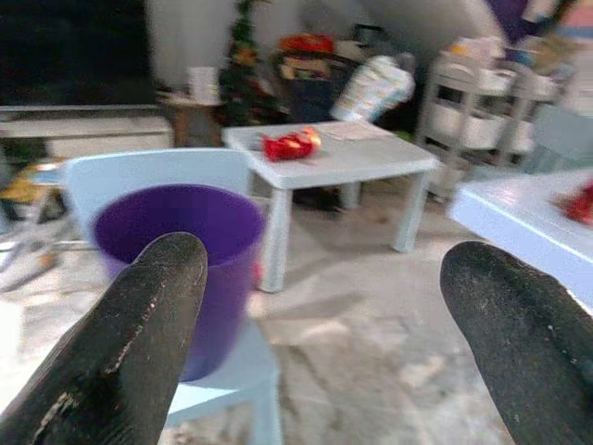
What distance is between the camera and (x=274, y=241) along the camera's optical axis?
1.218 metres

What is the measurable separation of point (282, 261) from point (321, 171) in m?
0.327

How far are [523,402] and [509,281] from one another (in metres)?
0.023

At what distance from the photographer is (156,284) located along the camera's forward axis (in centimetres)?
7.1

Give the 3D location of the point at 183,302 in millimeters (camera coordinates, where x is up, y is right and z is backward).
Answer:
(-17, -24, -80)

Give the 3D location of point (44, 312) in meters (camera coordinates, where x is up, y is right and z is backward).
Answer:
(-0.282, -0.774, -1.145)

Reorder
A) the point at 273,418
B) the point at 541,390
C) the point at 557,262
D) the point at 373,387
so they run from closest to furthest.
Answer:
1. the point at 541,390
2. the point at 557,262
3. the point at 273,418
4. the point at 373,387

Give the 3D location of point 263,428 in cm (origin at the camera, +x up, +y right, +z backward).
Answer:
(-43.9, -7.3, -79.1)

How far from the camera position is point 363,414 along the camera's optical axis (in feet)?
3.138

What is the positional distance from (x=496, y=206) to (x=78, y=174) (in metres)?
0.691

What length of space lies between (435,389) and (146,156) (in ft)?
3.108

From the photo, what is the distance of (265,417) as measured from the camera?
776 millimetres

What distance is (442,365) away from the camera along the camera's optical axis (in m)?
1.103

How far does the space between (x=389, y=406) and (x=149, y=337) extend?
1.061m

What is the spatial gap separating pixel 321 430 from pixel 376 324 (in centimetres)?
40.8

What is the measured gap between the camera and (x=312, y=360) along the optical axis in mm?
1085

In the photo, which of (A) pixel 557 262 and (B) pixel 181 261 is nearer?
(B) pixel 181 261

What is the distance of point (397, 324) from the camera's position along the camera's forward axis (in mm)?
1238

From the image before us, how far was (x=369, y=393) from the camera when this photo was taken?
3.310 feet

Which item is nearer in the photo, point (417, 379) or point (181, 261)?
point (181, 261)

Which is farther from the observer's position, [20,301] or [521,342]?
[20,301]

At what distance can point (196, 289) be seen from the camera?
0.093 m

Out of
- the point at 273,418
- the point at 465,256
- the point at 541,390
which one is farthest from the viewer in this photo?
the point at 273,418
